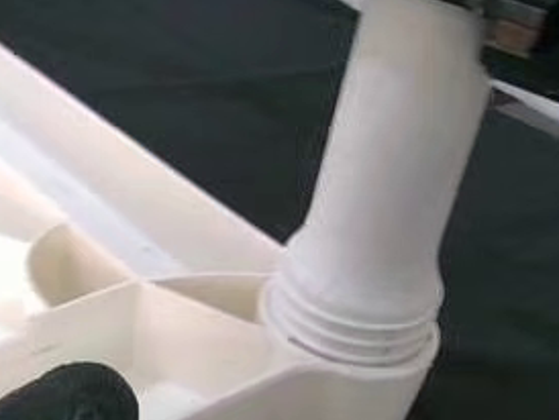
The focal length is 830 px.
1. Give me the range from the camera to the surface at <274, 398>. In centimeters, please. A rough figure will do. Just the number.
26
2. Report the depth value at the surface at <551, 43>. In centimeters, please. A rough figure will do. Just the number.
17
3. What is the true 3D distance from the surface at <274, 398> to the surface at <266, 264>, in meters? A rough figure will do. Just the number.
0.06
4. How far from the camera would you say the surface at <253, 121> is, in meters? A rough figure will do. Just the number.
0.51
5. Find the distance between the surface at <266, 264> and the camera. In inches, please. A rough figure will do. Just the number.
12
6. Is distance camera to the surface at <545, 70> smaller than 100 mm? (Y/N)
N
